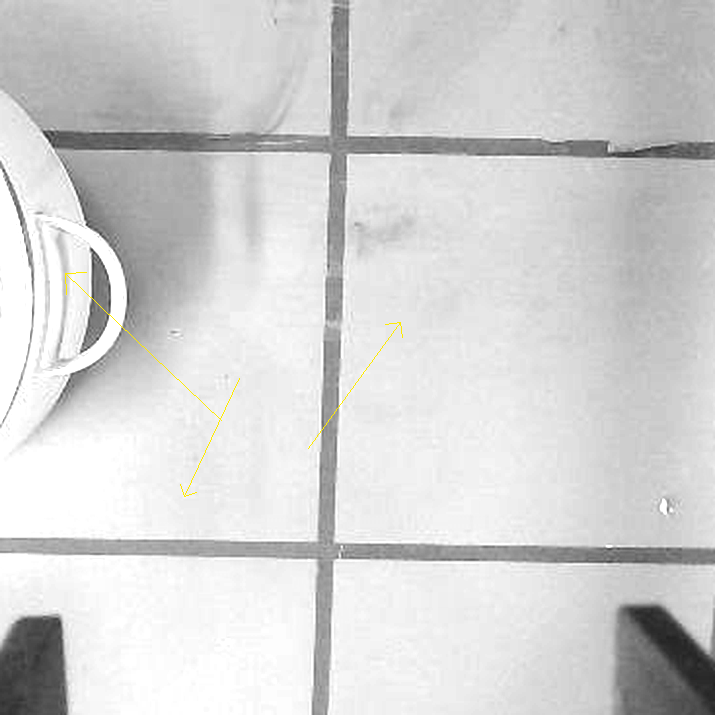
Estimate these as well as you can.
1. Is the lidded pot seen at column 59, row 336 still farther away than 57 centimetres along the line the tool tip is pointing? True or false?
false
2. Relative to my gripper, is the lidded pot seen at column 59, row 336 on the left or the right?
left
